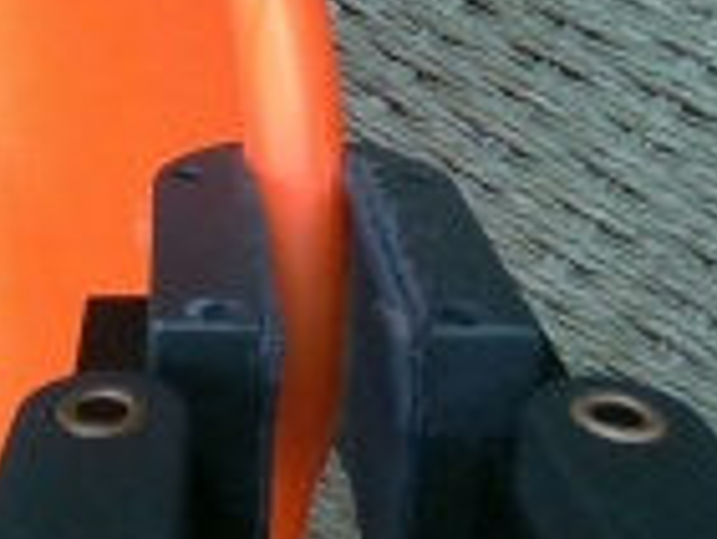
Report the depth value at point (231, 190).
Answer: 9.3cm
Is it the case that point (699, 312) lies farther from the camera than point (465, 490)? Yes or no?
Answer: yes
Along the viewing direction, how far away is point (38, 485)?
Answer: 6.3cm
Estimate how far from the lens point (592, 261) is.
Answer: 24.1cm
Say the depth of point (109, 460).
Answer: 6.6cm
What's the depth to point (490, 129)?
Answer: 24.9cm
